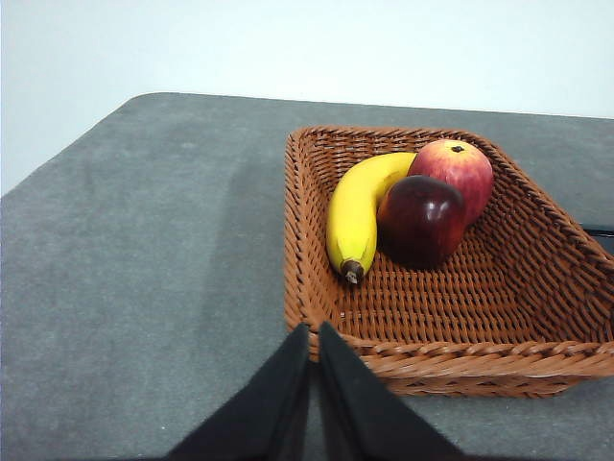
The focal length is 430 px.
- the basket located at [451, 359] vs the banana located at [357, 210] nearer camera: the basket
